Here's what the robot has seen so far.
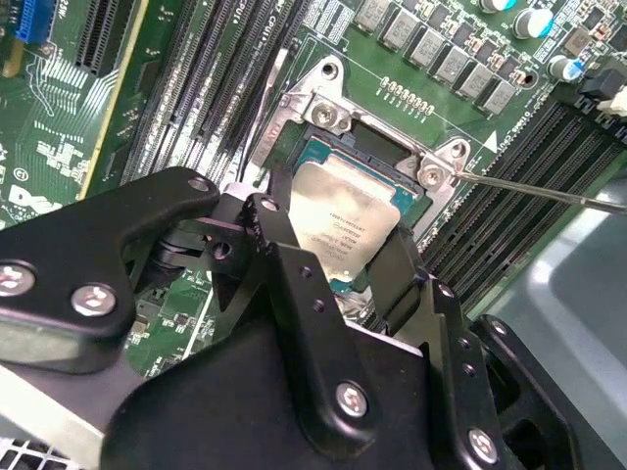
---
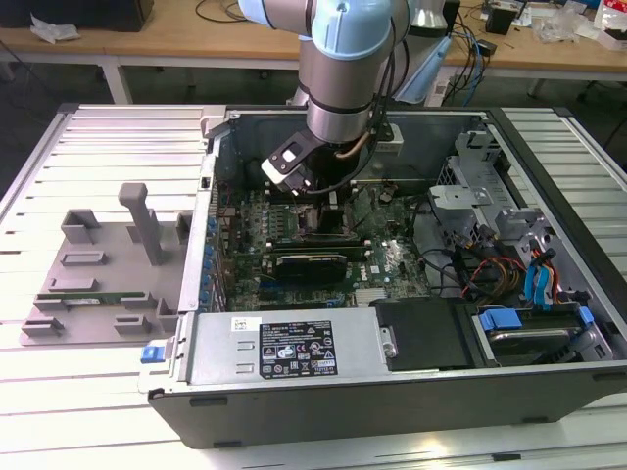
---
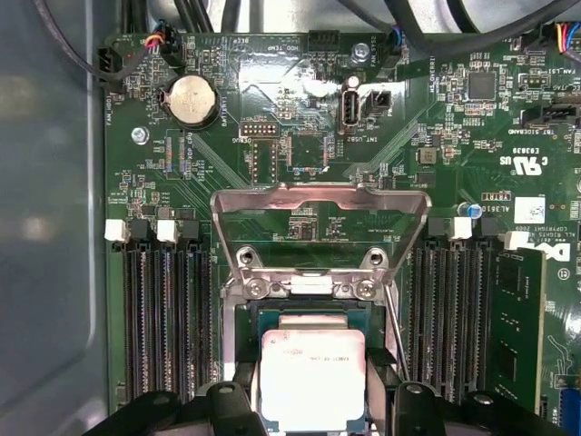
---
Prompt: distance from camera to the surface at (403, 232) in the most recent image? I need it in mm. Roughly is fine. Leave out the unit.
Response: 156

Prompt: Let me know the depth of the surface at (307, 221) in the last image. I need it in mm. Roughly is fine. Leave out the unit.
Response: 157

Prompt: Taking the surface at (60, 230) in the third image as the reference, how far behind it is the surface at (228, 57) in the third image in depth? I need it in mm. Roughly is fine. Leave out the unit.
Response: 22

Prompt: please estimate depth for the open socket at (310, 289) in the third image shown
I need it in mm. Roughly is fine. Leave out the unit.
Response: 152

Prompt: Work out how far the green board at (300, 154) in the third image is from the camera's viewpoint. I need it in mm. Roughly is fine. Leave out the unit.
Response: 156

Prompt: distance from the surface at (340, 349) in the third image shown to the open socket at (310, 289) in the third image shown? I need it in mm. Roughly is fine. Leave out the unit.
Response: 27

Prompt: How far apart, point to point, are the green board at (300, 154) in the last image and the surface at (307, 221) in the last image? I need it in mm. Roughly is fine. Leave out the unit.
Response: 29

